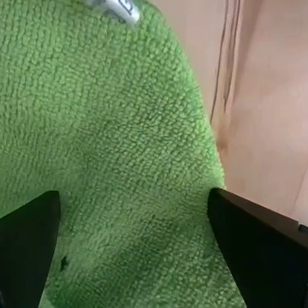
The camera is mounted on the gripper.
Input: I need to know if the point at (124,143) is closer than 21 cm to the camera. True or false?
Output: true
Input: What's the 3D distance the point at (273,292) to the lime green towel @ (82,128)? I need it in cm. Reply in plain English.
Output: Straight-line distance, the point at (273,292) to the lime green towel @ (82,128): 7.6 cm.
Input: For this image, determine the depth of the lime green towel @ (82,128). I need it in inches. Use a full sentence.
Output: The camera sees the lime green towel @ (82,128) at a depth of 3.9 in.
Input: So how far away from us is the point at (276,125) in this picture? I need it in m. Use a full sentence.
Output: The point at (276,125) has a depth from the camera of 0.107 m.
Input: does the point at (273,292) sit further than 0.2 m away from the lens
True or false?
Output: false
